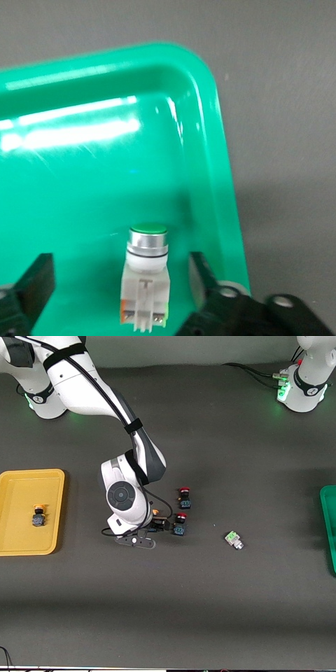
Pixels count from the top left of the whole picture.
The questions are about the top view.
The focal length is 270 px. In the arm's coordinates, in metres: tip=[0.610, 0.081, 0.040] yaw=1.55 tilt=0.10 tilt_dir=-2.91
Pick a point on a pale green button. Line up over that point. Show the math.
Pale green button: pixel (146, 276)
Where the gripper would land: (124, 265)
Error right in the image ≈ 0.014 m
Error up in the image ≈ -0.006 m
Image right, in the arm's axes = (cos(yaw), sin(yaw)) = (cos(1.55), sin(1.55)) = (0.021, 1.000)
Image up, in the arm's axes = (-sin(yaw), cos(yaw)) = (-1.000, 0.021)
Move = error right × image right + error up × image up = 0.014 × (0.021, 1.000) + (-0.006) × (-1.000, 0.021) = (0.006, 0.014) m
New position = tip + move = (0.610, 0.081) + (0.006, 0.014) = (0.616, 0.095) m
Distance to move = √(0.006² + 0.014²) = 0.015 m
Lined up to begin with (within 0.02 m)? 0.015 < 0.02, so yes
